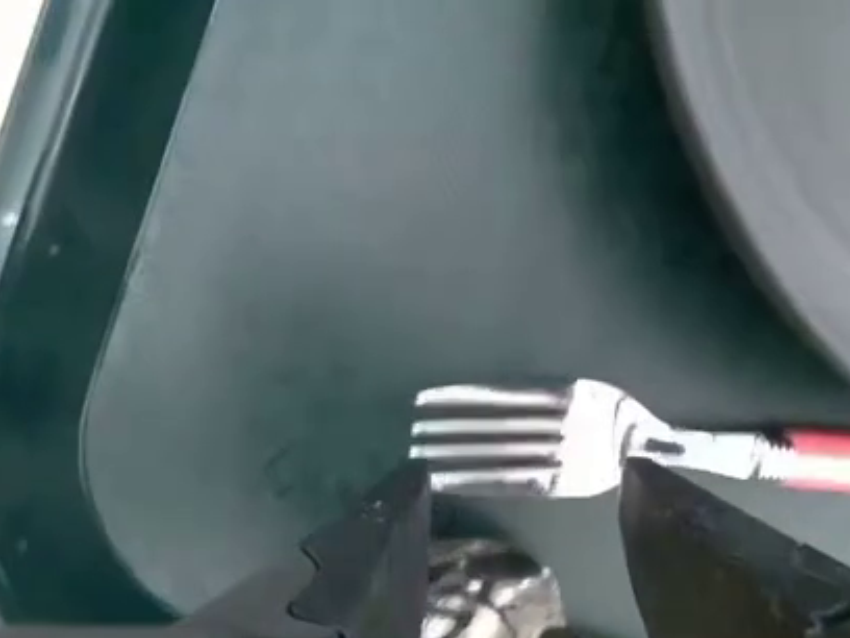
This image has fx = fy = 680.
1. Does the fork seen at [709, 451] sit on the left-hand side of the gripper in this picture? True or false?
false
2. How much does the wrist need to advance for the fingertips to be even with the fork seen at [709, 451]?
5.4 cm
